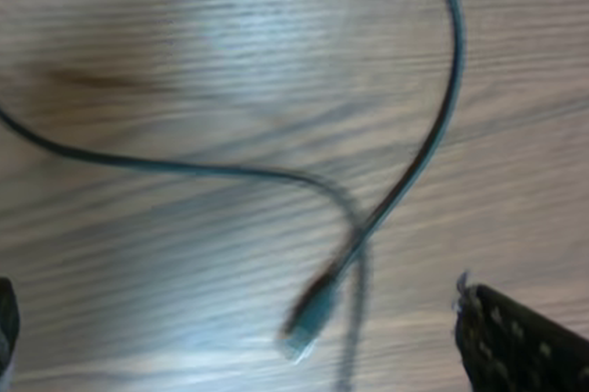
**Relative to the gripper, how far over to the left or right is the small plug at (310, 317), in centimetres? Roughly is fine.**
right: 4 centimetres

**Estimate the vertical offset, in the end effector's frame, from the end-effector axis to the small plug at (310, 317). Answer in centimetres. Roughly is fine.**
down: 12 centimetres

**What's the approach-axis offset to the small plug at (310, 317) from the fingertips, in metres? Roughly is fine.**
about 0.11 metres

